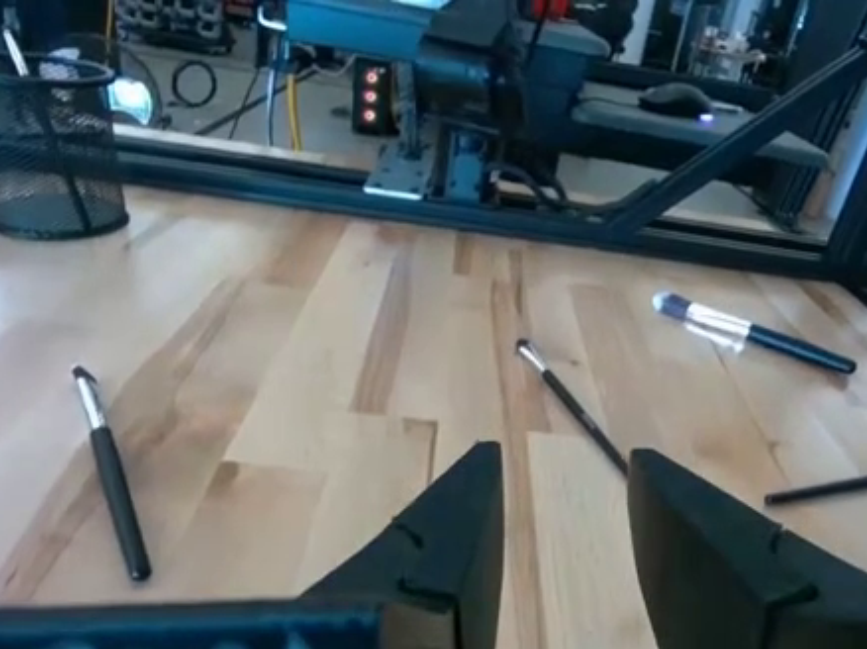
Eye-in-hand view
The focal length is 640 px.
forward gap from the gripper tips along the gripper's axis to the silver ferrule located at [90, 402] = 6 in
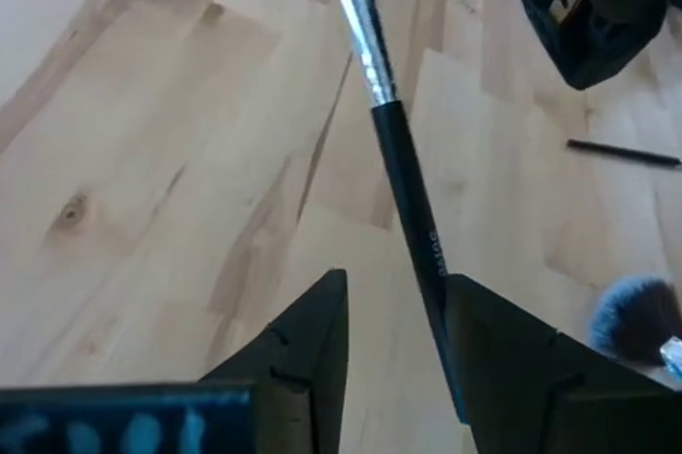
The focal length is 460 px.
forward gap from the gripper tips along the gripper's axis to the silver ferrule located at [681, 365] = 4 in
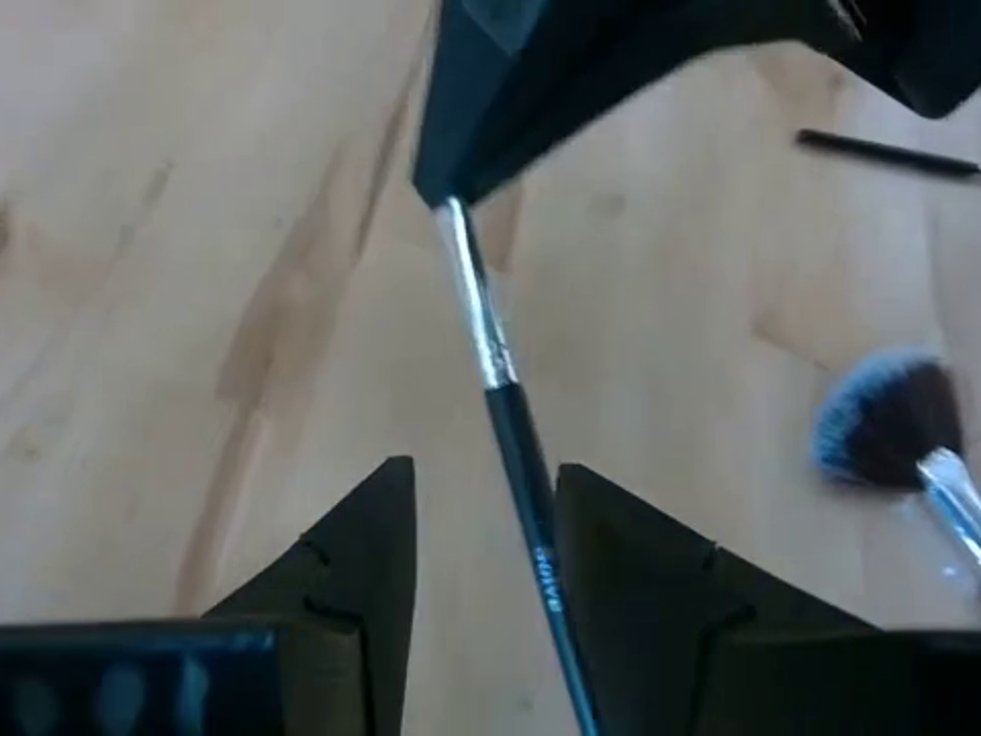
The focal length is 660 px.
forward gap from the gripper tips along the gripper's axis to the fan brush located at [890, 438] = 4 in
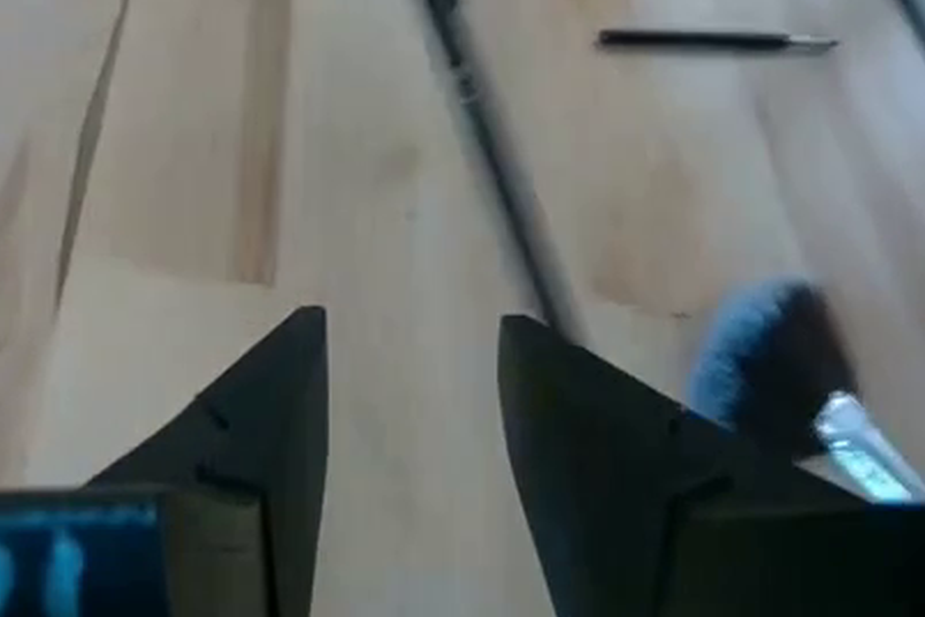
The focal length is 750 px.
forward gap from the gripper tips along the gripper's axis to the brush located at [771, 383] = 3 in
